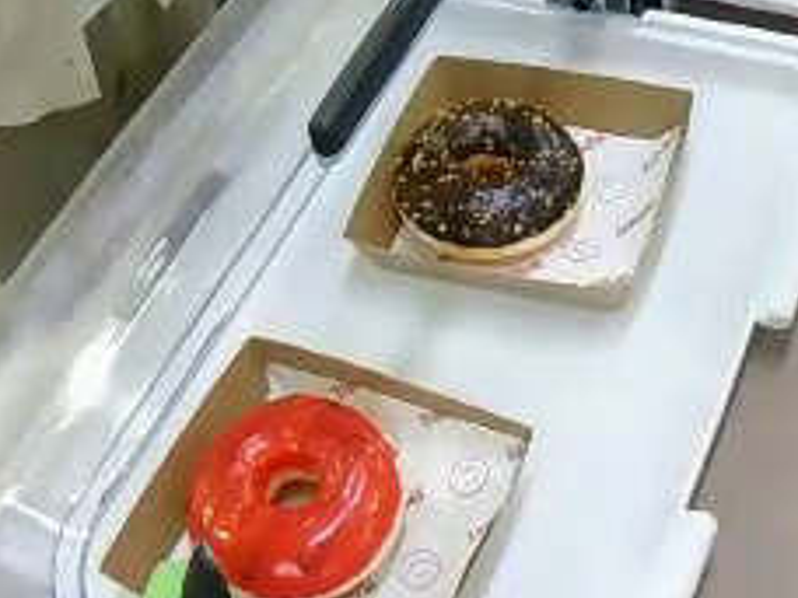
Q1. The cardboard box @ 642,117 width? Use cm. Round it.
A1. That'd be about 14 centimeters.

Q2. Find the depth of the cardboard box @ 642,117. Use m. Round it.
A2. 0.64 meters, roughly.

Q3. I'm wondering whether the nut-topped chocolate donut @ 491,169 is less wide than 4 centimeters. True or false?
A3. false

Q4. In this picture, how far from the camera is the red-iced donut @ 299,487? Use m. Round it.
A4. About 0.52 meters.

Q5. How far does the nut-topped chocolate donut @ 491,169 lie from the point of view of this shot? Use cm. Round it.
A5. Roughly 62 centimeters from the viewpoint.

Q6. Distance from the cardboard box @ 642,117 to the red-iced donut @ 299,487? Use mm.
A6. Looks like 257 millimeters.

